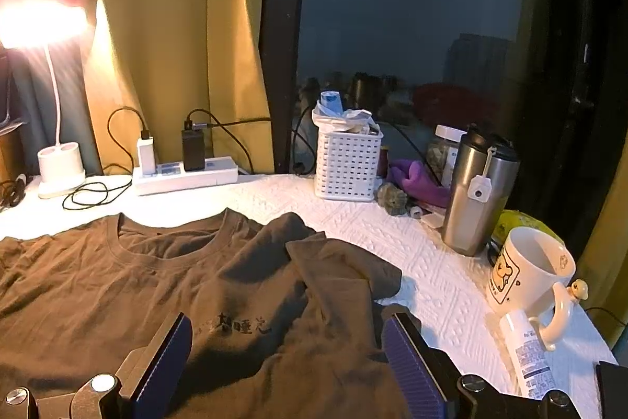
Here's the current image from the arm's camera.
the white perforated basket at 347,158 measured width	0.09 m
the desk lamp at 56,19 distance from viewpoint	0.32 m
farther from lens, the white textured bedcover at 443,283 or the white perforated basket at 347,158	the white perforated basket
